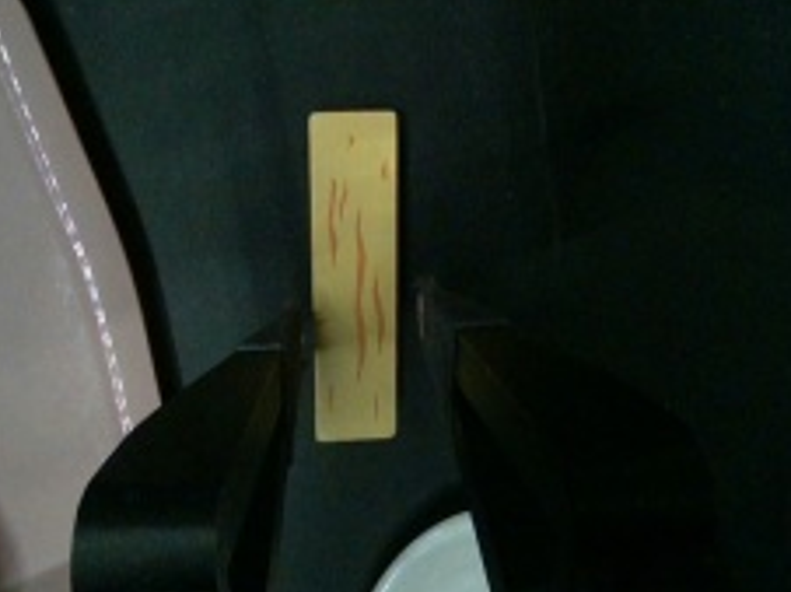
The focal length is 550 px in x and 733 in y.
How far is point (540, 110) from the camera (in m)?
0.178
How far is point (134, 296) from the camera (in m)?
0.174
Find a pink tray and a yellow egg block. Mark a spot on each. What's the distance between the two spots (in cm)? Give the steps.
Pink tray: pixel (26, 243), depth ≈ 17.3 cm
Yellow egg block: pixel (358, 278), depth ≈ 17.1 cm
Gap in the image plane ≈ 10.6 cm
Depth gap = 17.3 - 17.1 = 0.2 cm
Distance = √(gap in the image plane² + depth gap²) = √(10.6² + 0.2²) = 10.6 cm
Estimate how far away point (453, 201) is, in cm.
18.2
